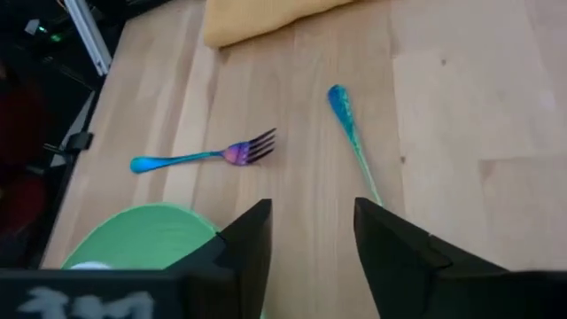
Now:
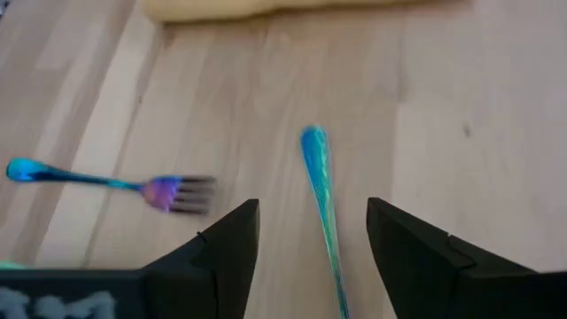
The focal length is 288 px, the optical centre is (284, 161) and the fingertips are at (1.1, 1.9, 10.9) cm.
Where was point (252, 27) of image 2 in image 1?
[282, 34]
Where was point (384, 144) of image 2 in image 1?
[387, 86]
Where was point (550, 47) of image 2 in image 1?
out of view
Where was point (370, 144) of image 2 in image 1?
[378, 88]
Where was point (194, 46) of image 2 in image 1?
[243, 57]
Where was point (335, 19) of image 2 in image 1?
[339, 15]
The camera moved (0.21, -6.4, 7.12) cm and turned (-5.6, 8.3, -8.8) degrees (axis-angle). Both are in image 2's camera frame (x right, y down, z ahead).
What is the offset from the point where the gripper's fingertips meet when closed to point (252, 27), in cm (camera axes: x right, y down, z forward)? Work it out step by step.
In image 1: (282, 34)
Lens distortion: small
Corrected for the turn = (282, 34) rotated by (5.6, -8.3, 8.8) degrees = (262, -4)
Disparity in y = -4 - 27 = -31 px
Pixels from centre = -4 - 161 = -165 px
Depth = (focal length * move down - pixels from centre * move ahead) / disparity = (288 * (-6.4) - (-165) * 7.12) / (-31) = (-1843.2 - (-1174.8)) / (-31) = -668.4 / (-31) = 21.6 cm
Right of the camera = (x - centre x) * depth / focal length = (252 - 284) * 21.6 / 288 = -2.4 cm
Down from the camera = (y - centre y) * depth / focal length = (27 - 161) * 21.6 / 288 = -10.1 cm
From the fingertips = (right, down, depth) - fingertips = (-2.4, -10.1, 21.6) - (1.1, 1.9, 10.9) = (-3.5, -12.0, 10.7) cm
Would the fingertips close on that exact spot? no
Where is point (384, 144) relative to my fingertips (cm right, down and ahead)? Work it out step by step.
In image 1: (387, 86)
Lens distortion: small
Corrected for the turn = (387, 86) rotated by (5.6, -8.3, 8.8) degrees = (356, 73)
Disparity in y = 73 - 144 = -71 px
Pixels from centre = 73 - 161 = -88 px
Depth = (focal length * move down - pixels from centre * move ahead) / disparity = (288 * (-6.4) - (-88) * 7.12) / (-71) = (-1843.2 - (-626.56)) / (-71) = -1216.64 / (-71) = 17.1 cm
Right of the camera = (x - centre x) * depth / focal length = (384 - 284) * 17.1 / 288 = 5.9 cm
Down from the camera = (y - centre y) * depth / focal length = (144 - 161) * 17.1 / 288 = -1.0 cm
From the fingertips = (right, down, depth) - fingertips = (5.9, -1.0, 17.1) - (1.1, 1.9, 10.9) = (4.8, -2.9, 6.2) cm
Would the fingertips close on that exact spot? no
